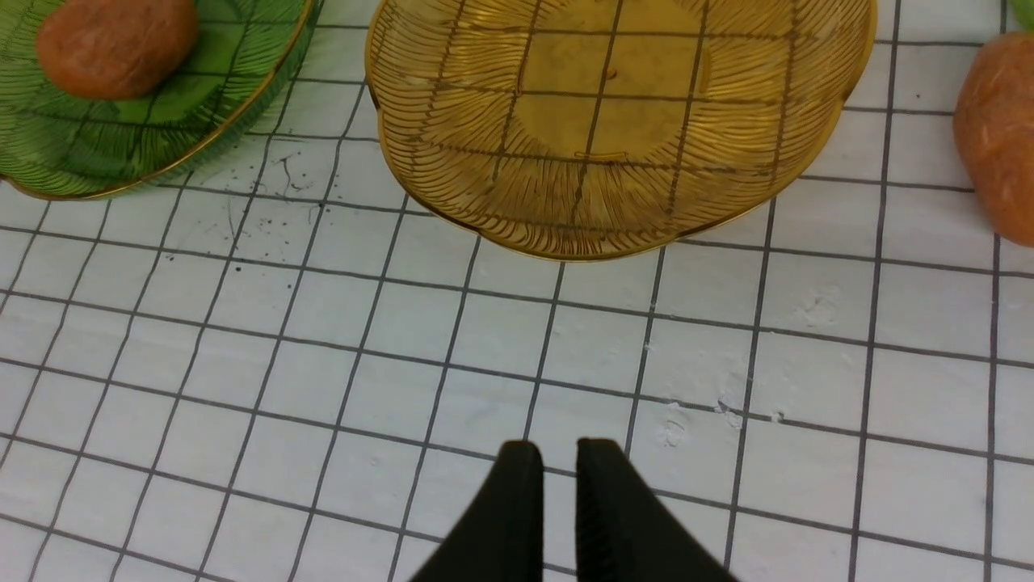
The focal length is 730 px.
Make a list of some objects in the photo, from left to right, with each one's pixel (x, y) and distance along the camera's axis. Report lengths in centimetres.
1. green glass bowl: [55, 145], 47.1 cm
2. brown potato: [92, 49], 42.5 cm
3. amber glass bowl: [563, 129], 39.7 cm
4. brown potato: [994, 118], 29.6 cm

